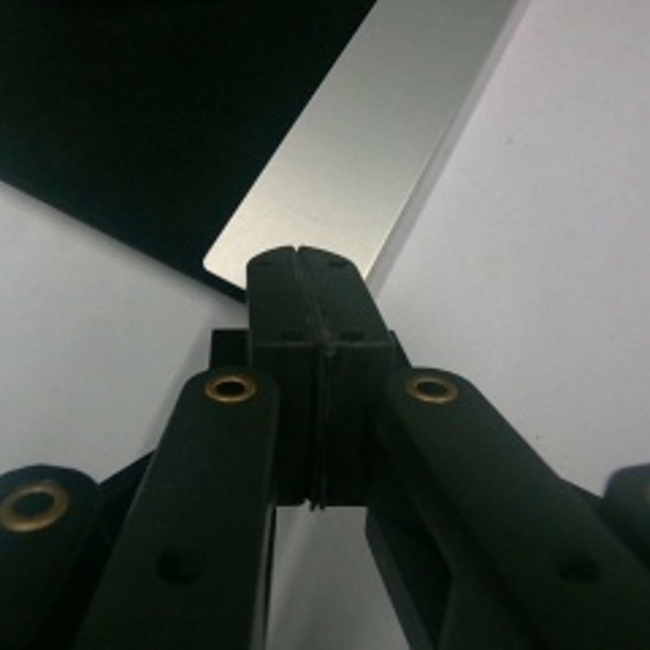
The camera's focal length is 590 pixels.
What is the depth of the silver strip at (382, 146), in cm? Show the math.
Real size ≈ 3.1 cm
Endpoints: (312, 100), (423, 174)
Apparent size = √((423 − 312)² + (174 − 100)²) = 133 px
Distance from the camera = focal length × real size ÷ apparent size = 590 × 3.1 ÷ 133 = 13.8 cm
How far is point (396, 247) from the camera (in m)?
0.121
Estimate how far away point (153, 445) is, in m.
0.104
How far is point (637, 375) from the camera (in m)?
0.111
